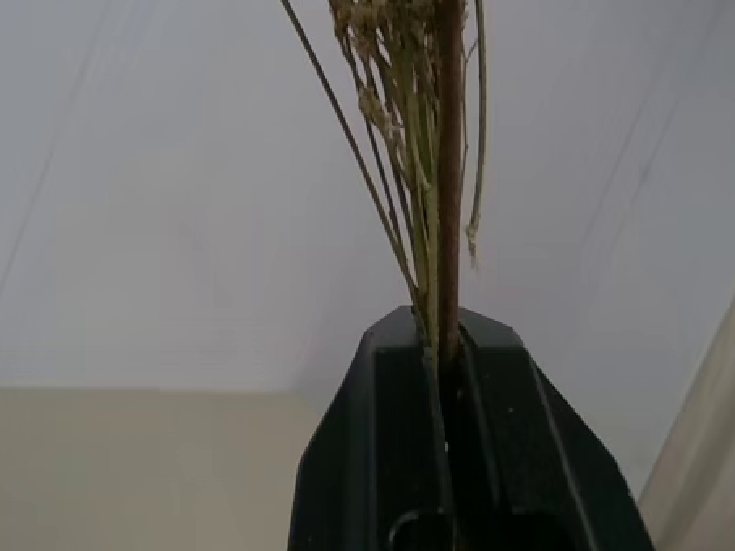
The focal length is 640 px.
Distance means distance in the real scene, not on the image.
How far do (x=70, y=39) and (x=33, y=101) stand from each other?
53 millimetres

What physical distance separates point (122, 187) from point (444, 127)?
51.9cm

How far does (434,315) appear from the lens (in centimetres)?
8.0

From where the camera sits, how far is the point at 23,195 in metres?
0.485

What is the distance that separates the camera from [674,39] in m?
0.946

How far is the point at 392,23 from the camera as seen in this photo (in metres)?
0.082

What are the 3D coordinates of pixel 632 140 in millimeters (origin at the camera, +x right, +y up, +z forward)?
(409, 210, 985)

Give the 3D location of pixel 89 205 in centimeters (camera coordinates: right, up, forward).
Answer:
(-23.1, 5.9, 53.0)

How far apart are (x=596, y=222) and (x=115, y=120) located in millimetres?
749

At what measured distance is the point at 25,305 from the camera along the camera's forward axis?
0.518m

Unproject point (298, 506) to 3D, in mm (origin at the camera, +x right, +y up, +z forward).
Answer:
(-7, -23, 62)

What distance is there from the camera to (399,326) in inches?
3.22

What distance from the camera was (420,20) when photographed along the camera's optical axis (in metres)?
0.082

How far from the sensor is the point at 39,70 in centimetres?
46.2

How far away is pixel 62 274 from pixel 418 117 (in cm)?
52.4

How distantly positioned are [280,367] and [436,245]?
2.471 ft

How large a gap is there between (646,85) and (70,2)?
80.7 cm

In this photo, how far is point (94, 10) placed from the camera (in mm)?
475
